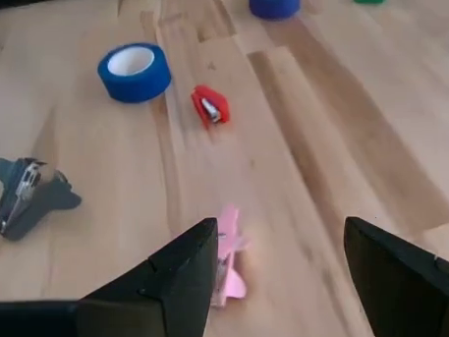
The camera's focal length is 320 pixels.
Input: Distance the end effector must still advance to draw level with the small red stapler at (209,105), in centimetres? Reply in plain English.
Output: Something like 17.4 cm.
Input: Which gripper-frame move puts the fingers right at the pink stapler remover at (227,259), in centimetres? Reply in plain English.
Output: The move is 2.7 cm left, 6.1 cm down and 6.7 cm forward.
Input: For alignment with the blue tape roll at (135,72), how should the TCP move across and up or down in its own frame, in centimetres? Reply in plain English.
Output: The sideways and vertical offset from the gripper's axis to the blue tape roll at (135,72) is 12.3 cm left and 4.3 cm up.
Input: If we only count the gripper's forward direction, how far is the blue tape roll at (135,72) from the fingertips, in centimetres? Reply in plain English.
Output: It's 21.4 cm.
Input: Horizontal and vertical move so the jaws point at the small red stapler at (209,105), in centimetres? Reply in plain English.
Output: It needs 4.9 cm left and 1.7 cm up.
